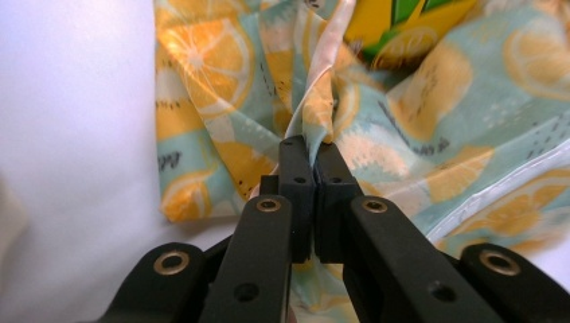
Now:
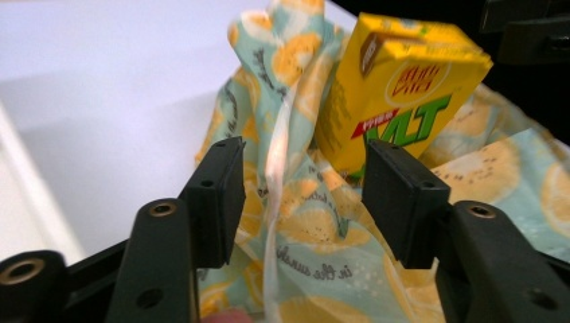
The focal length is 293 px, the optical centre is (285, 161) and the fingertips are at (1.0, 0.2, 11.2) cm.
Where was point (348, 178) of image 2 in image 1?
[362, 54]
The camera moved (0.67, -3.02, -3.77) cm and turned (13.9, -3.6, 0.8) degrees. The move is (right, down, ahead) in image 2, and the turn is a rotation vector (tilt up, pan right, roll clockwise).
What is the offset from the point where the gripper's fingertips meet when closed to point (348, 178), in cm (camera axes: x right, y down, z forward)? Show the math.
Match in image 1: (362, 54)
Lens distortion: small
Corrected for the turn = (362, 54) rotated by (-13.9, 3.6, -0.8) degrees = (376, 127)
Parallax in y = 127 − 178 = -51 px
Pixels from centre = 127 − 161 = -34 px
Depth = (focal length × move down − pixels from centre × move ahead) ÷ parallax = (293 × (-3.02) − (-34) × (-3.77)) ÷ (-51) = (-884.86 − 128.18) ÷ (-51) = -1013.04 ÷ (-51) = 19.9 cm
Right of the camera = (x − centre x) × depth ÷ focal length = (348 − 285) × 19.9 ÷ 293 = 4.3 cm
Down from the camera = (y − centre y) × depth ÷ focal length = (178 − 161) × 19.9 ÷ 293 = 1.2 cm
Offset = (right, down, depth) − fingertips = (4.3, 1.2, 19.9) − (1.0, 0.2, 11.2) = (3.3, 1.0, 8.7) cm
Would closing now pinch that exact spot? no
